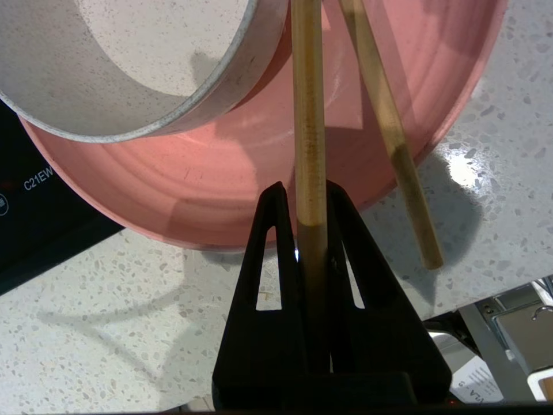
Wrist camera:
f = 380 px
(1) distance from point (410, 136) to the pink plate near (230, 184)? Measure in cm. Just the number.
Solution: 8.0
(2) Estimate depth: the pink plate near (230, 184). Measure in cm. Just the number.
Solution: 17.3
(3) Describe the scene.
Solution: A black gripper holds one wooden stick over a pink plate on a pale speckled countertop, while a second stick rests across the plate's edge. A cream-white bowl sits on the plate, and part of a black object with white lettering is at the left. Beyond the counter's edge, a few blurry items are partly visible at the lower right.
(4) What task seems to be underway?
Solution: Picking up or placing wooden sticks at a plate
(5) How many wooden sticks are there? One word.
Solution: Two
